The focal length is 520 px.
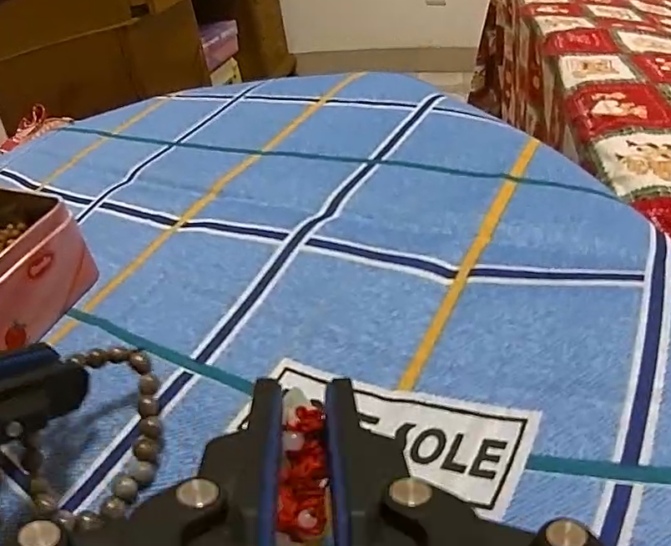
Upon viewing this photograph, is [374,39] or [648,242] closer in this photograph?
[648,242]

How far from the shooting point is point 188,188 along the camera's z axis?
0.297 meters

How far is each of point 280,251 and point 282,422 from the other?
0.135m

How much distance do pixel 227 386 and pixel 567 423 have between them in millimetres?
118

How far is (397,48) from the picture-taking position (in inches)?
81.46

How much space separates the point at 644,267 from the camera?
6.76 inches

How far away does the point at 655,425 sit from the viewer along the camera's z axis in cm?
12.1

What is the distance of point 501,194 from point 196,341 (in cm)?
15.7

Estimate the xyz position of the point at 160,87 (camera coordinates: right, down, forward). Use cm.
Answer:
(-43.9, -47.3, 118.7)

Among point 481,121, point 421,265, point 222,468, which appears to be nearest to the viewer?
point 222,468

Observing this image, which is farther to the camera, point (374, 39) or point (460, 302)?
point (374, 39)

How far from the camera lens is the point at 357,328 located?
192 mm

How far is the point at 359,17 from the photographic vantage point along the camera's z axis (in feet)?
6.579

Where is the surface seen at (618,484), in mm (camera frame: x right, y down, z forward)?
(77, 57, 114)

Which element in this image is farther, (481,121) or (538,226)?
(481,121)

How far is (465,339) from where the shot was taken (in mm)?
175

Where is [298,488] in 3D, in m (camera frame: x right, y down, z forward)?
(-0.008, 0.050, 0.112)

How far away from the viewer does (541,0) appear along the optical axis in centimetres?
68.6

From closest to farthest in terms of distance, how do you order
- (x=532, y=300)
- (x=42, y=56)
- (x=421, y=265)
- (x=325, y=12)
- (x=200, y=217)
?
1. (x=532, y=300)
2. (x=421, y=265)
3. (x=200, y=217)
4. (x=42, y=56)
5. (x=325, y=12)

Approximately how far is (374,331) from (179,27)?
50.08 inches

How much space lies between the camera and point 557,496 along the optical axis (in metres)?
0.120

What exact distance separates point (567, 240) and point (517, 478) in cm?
11.1

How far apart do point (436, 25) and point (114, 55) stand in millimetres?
1414
